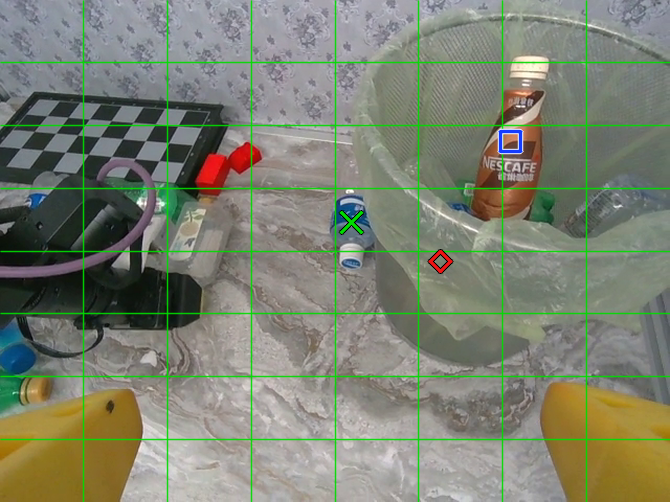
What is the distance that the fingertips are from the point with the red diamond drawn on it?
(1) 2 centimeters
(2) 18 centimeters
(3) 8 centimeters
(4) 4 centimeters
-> 2
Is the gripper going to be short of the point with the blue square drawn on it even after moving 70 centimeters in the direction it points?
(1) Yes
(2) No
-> 2
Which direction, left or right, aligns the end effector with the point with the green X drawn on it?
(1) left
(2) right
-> 2
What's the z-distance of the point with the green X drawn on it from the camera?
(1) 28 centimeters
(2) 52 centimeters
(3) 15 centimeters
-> 2
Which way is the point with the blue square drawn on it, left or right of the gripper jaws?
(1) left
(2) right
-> 2
